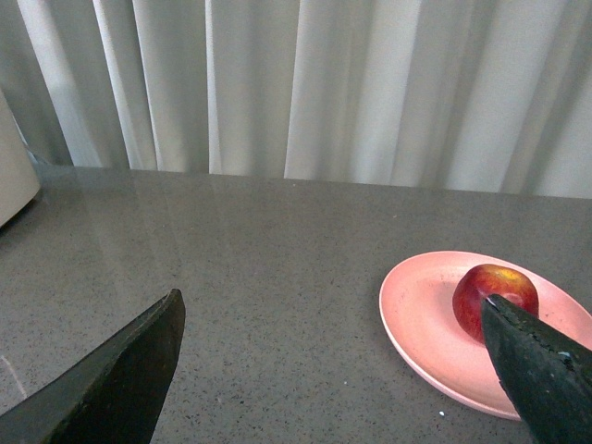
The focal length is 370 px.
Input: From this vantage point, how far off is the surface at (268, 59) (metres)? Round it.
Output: 0.63
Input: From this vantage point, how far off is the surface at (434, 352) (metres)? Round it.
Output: 0.37
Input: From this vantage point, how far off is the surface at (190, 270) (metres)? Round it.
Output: 0.49
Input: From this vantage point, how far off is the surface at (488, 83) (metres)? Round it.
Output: 0.60
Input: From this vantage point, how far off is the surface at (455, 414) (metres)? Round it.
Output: 0.32
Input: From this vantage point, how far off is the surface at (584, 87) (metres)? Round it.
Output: 0.60
